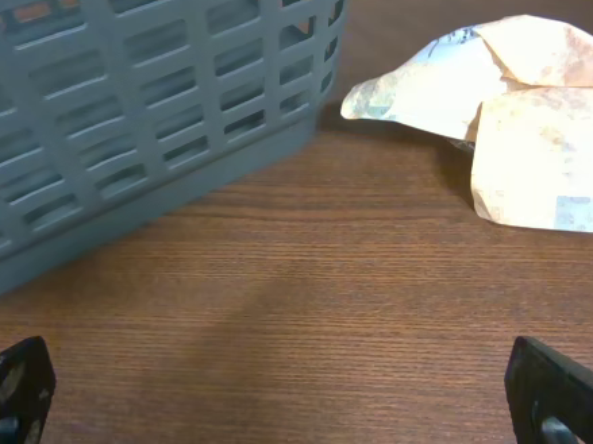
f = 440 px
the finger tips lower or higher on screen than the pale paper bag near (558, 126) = lower
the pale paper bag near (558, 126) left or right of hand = right
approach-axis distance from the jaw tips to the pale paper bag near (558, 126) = 16.7 cm
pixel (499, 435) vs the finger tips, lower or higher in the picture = lower
